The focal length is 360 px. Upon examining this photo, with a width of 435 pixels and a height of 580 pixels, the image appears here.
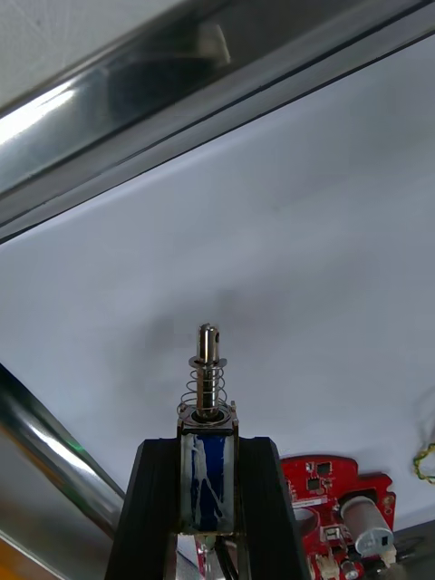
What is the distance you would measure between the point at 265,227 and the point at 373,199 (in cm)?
3.2

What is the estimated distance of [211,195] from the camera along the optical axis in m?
0.10

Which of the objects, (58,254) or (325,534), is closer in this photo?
(58,254)

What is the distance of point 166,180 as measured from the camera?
0.09 m

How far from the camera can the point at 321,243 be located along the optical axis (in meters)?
0.10

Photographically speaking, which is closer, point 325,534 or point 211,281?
point 211,281

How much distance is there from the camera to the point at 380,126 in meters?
0.09

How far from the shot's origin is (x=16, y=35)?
3.11 inches

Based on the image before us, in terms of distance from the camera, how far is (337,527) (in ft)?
0.52

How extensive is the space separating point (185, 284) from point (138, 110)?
0.06 m

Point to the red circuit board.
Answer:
(337, 502)

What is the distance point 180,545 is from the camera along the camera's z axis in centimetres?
16.4

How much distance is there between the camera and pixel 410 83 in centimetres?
8.8

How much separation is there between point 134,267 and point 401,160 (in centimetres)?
8.0

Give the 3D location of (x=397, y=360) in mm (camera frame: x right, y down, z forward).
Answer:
(68, 29, 128)

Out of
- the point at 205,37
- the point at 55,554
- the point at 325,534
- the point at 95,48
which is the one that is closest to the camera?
the point at 205,37

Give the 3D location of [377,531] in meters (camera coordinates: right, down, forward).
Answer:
(0.067, 0.099, 0.139)

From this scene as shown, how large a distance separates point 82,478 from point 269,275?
107mm

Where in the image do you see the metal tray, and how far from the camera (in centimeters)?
(172, 104), 6.1 centimeters
